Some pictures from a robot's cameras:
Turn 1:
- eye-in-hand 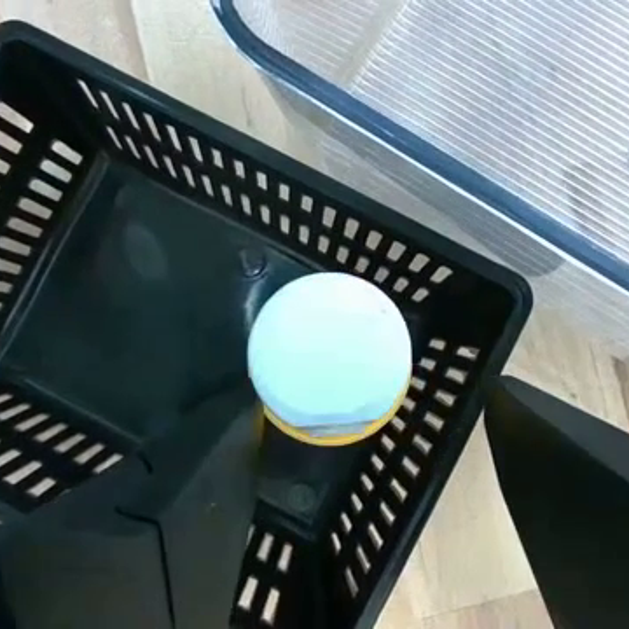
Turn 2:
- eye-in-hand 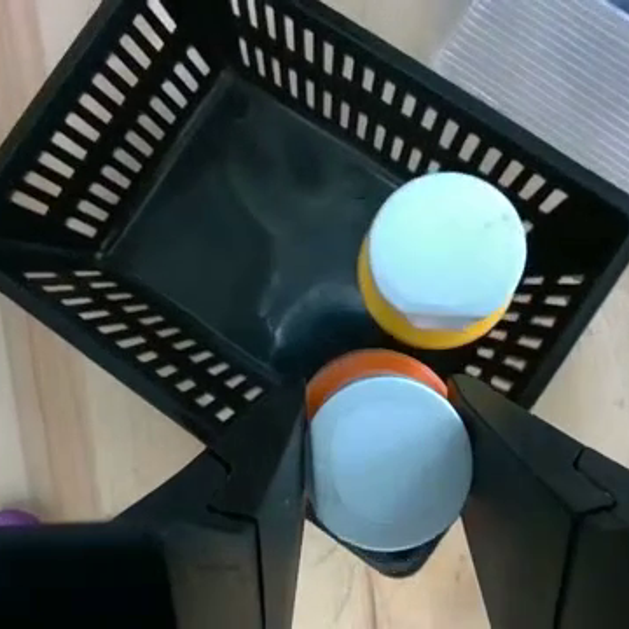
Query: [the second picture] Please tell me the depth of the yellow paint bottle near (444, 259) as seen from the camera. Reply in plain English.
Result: The yellow paint bottle near (444, 259) has a depth from the camera of 9.4 centimetres.
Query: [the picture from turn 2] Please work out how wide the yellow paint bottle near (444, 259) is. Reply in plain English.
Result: The width of the yellow paint bottle near (444, 259) is 2.7 centimetres.
